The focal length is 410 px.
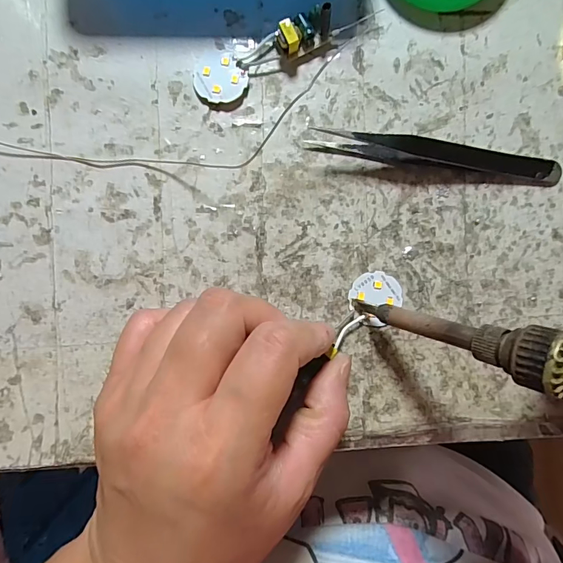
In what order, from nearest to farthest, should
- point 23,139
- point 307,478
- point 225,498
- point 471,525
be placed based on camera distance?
point 225,498 → point 307,478 → point 23,139 → point 471,525

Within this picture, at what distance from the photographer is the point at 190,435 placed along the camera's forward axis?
12.1 centimetres

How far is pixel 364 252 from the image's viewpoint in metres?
0.182

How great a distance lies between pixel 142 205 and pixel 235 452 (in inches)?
4.43

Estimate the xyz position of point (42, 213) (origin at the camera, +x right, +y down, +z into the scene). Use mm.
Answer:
(-103, -29, 177)

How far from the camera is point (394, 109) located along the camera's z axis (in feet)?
0.597

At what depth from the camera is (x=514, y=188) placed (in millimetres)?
184

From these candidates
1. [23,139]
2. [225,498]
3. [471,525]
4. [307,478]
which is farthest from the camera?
[471,525]

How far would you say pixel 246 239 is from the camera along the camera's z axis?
7.08 inches

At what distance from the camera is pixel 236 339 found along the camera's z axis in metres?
0.136

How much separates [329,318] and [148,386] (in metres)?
0.083

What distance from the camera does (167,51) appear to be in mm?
177

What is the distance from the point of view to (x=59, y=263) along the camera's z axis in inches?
6.99

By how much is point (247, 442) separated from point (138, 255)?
0.321ft

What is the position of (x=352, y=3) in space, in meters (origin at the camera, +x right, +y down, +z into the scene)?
(0.032, -0.125, 0.180)

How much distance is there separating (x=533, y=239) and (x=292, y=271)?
111mm

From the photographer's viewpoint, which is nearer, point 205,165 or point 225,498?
point 225,498

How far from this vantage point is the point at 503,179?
18.4 centimetres

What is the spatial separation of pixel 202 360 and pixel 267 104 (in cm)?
11.7

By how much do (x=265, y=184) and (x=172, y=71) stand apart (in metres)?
0.063

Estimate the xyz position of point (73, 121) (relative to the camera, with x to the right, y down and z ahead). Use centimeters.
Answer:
(-9.0, -6.9, 17.6)

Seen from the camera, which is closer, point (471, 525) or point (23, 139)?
point (23, 139)

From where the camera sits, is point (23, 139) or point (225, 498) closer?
point (225, 498)
